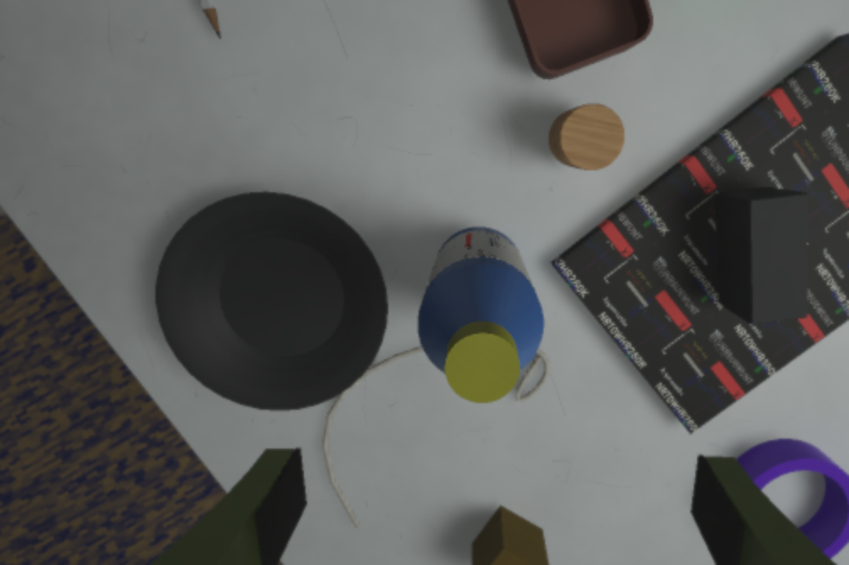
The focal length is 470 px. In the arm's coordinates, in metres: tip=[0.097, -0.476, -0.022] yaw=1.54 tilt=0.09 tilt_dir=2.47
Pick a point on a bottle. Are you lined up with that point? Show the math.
Bottle: at (480, 312)
Spot straight below the gripper: (488, 348)
Offset right in the picture ≈ -0.002 m
Offset up in the picture ≈ 0.008 m
Picture right, in the arm's axes = (cos(yaw), sin(yaw)) = (cos(1.54), sin(1.54)) = (0.031, 1.000)
Picture up, in the arm's axes = (-sin(yaw), cos(yaw)) = (-1.000, 0.031)
Move = offset right × picture right + offset up × picture up = -0.002 × (0.031, 1.000) + 0.008 × (-1.000, 0.031) = (-0.008, -0.002) m
Goal = tip + move = (0.097, -0.476) + (-0.008, -0.002) = (0.089, -0.478) m
Distance to move = √((-0.008)² + (-0.002)²) = 0.008 m
Lined up (within 0.02 m)? 0.008 < 0.02, so yes
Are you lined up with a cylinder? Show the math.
Cylinder: at (586, 137)
Spot straight below the gripper: (488, 348)
Offset right in the picture ≈ 0.061 m
Offset up in the picture ≈ 0.084 m
Picture right, in the arm's axes = (cos(yaw), sin(yaw)) = (cos(1.54), sin(1.54)) = (0.031, 1.000)
Picture up, in the arm's axes = (-sin(yaw), cos(yaw)) = (-1.000, 0.031)
Move = offset right × picture right + offset up × picture up = 0.061 × (0.031, 1.000) + 0.084 × (-1.000, 0.031) = (-0.082, 0.064) m
Goal = tip + move = (0.097, -0.476) + (-0.082, 0.064) = (0.015, -0.412) m
Distance to move = √((-0.082)² + 0.064²) = 0.104 m
Lined up (within 0.02 m)? 0.104 ≥ 0.02, so no
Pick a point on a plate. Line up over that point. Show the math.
Plate: at (270, 301)
Spot straight below the gripper: (488, 348)
Offset right in the picture ≈ -0.148 m
Offset up in the picture ≈ -0.029 m (as if seen from straight overhead; perspective puts the point's pixel above the landing spot)
Picture right, in the arm's axes = (cos(yaw), sin(yaw)) = (cos(1.54), sin(1.54)) = (0.031, 1.000)
Picture up, in the arm's axes = (-sin(yaw), cos(yaw)) = (-1.000, 0.031)
Move = offset right × picture right + offset up × picture up = -0.148 × (0.031, 1.000) + (-0.029) × (-1.000, 0.031) = (0.024, -0.149) m
Goal = tip + move = (0.097, -0.476) + (0.024, -0.149) = (0.121, -0.625) m
Distance to move = √(0.024² + (-0.149)²) = 0.151 m
Lined up to begin with (within 0.02 m)? 0.151 ≥ 0.02, so no
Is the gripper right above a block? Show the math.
Block: at (508, 560)
Spot straight below the gripper: (488, 348)
Offset right in the picture ≈ 0.018 m
Offset up in the picture ≈ -0.209 m
Picture right, in the arm's axes = (cos(yaw), sin(yaw)) = (cos(1.54), sin(1.54)) = (0.031, 1.000)
Picture up, in the arm's axes = (-sin(yaw), cos(yaw)) = (-1.000, 0.031)
Move = offset right × picture right + offset up × picture up = 0.018 × (0.031, 1.000) + (-0.209) × (-1.000, 0.031) = (0.210, 0.012) m
Goal = tip + move = (0.097, -0.476) + (0.210, 0.012) = (0.307, -0.464) m
Distance to move = √(0.210² + 0.012²) = 0.210 m
Lined up (within 0.02 m)? 0.210 ≥ 0.02, so no
